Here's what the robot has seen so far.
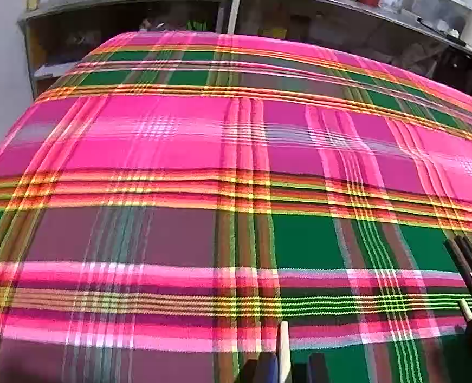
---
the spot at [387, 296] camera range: 14 centimetres
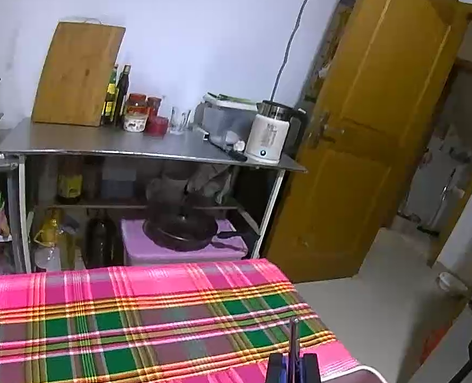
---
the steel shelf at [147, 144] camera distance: 123 centimetres
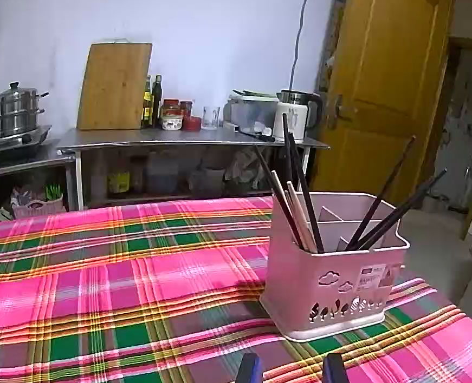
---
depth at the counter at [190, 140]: 136 centimetres
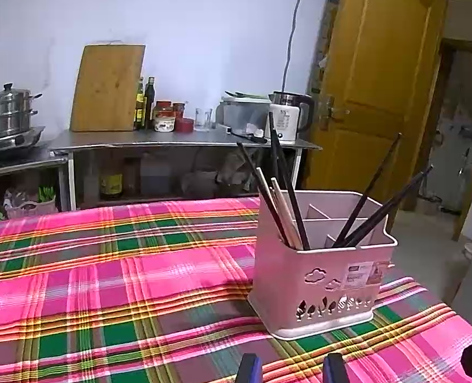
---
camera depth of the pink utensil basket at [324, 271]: 33 centimetres
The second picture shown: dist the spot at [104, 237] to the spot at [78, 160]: 40 centimetres
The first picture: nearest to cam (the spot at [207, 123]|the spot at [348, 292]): The spot at [348, 292]
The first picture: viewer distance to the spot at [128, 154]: 21 centimetres
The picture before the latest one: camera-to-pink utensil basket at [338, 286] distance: 33 centimetres
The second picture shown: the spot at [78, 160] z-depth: 133 centimetres
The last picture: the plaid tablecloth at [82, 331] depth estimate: 32 centimetres
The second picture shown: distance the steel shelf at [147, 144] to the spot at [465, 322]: 133 centimetres
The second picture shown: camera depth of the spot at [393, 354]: 146 centimetres
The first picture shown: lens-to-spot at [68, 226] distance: 16 centimetres
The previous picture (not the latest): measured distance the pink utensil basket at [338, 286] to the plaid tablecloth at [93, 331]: 28 centimetres
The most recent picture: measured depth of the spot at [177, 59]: 165 centimetres
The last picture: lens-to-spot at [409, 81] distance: 177 centimetres
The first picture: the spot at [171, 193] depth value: 18 centimetres
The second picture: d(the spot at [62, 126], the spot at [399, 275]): 248 centimetres
